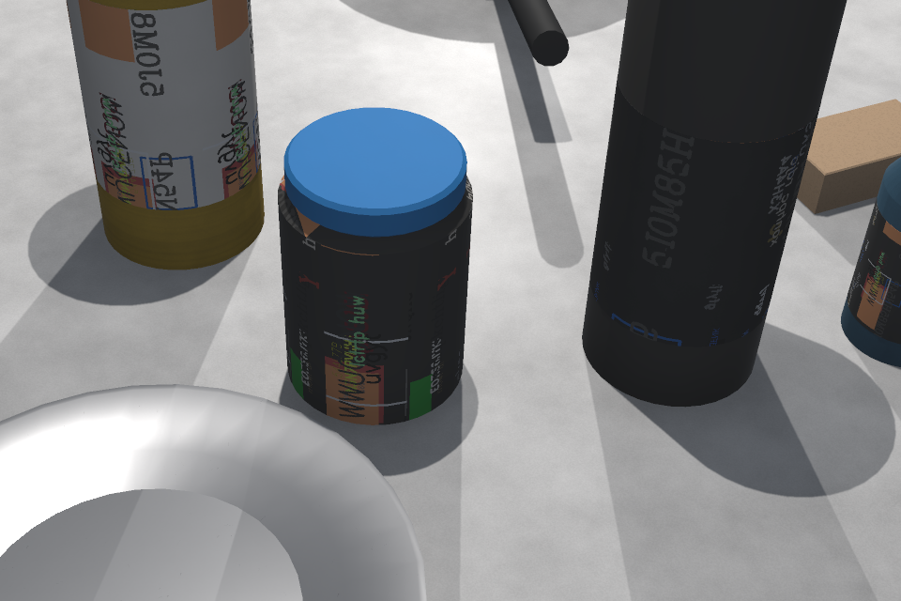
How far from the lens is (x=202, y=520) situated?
0.59m

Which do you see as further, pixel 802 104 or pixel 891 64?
pixel 891 64

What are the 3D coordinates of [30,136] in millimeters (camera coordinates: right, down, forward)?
(-250, -98, 812)

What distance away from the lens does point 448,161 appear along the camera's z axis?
1.926 ft

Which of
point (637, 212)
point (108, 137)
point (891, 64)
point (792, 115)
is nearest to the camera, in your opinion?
point (792, 115)

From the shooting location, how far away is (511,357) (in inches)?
26.94

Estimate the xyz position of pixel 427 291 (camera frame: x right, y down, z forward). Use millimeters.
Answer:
(-10, -4, 593)

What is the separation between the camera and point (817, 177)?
77.1 cm

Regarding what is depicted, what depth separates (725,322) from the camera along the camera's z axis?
2.064ft

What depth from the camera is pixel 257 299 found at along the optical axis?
2.330 ft

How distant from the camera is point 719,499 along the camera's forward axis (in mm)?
619

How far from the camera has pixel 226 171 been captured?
69.8cm

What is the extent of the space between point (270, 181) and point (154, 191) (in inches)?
4.24

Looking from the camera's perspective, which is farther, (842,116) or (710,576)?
(842,116)

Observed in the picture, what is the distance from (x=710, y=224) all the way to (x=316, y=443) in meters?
0.20

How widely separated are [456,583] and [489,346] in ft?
0.49

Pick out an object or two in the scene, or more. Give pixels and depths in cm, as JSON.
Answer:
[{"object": "jar", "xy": [374, 264], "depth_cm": 57.3}]

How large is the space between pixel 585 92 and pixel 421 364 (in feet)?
1.03
